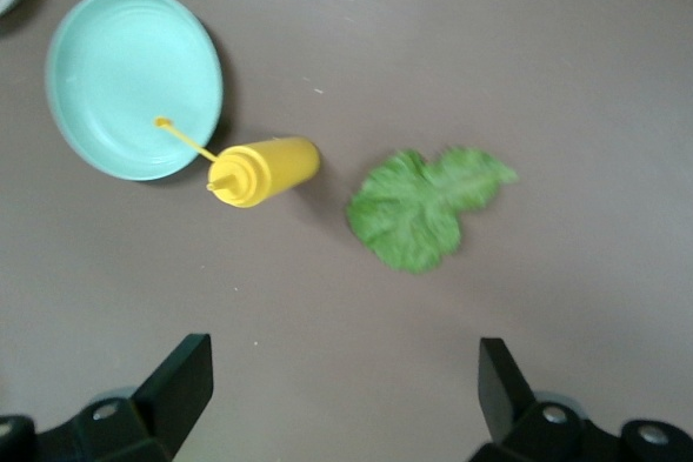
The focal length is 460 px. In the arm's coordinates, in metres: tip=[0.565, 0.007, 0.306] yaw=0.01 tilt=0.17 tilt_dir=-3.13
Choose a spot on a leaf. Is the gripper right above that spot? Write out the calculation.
Leaf: pixel (408, 202)
Spot straight below the gripper: (416, 206)
Gap right in the picture ≈ -0.007 m
Gap up in the picture ≈ 0.004 m
Picture right, in the arm's axes = (cos(yaw), sin(yaw)) = (cos(0.01), sin(0.01)) = (1.000, 0.010)
Picture up, in the arm's axes = (-sin(yaw), cos(yaw)) = (-0.010, 1.000)
Move = gap right * picture right + gap up * picture up = -0.007 * (1.000, 0.010) + 0.004 * (-0.010, 1.000) = (-0.007, 0.004) m
Target = tip + move = (0.565, 0.007) + (-0.007, 0.004) = (0.558, 0.011) m
Distance to move = sqrt((-0.007)^2 + 0.004^2) = 0.008 m
Lined up (within 0.02 m)? 0.008 < 0.02, so yes
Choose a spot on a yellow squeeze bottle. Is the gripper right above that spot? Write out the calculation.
Yellow squeeze bottle: pixel (247, 173)
Spot straight below the gripper: (416, 206)
Gap right in the picture ≈ -0.112 m
Gap up in the picture ≈ 0.047 m
Picture right, in the arm's axes = (cos(yaw), sin(yaw)) = (cos(0.01), sin(0.01)) = (1.000, 0.010)
Picture up, in the arm's axes = (-sin(yaw), cos(yaw)) = (-0.010, 1.000)
Move = gap right * picture right + gap up * picture up = -0.112 * (1.000, 0.010) + 0.047 * (-0.010, 1.000) = (-0.112, 0.046) m
Target = tip + move = (0.565, 0.007) + (-0.112, 0.046) = (0.453, 0.053) m
Distance to move = sqrt((-0.112)^2 + 0.046^2) = 0.121 m
Lined up (within 0.02 m)? 0.121 >= 0.02, so no
